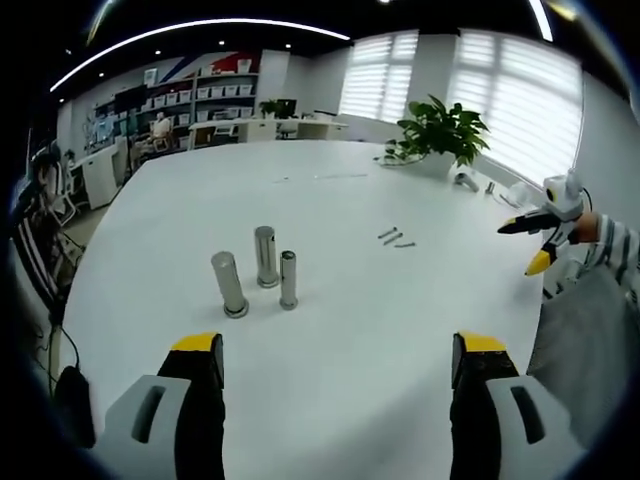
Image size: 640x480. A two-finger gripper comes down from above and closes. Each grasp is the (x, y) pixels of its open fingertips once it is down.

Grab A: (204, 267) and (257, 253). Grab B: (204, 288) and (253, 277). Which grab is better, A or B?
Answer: B

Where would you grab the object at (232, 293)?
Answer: [[212, 275], [247, 293]]

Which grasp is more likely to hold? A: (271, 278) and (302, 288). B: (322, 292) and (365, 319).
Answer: A

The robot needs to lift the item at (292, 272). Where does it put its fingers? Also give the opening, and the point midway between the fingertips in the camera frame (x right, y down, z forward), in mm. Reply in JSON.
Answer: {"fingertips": [[277, 268], [298, 294]], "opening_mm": 38, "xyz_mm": [-42, 33, 185]}

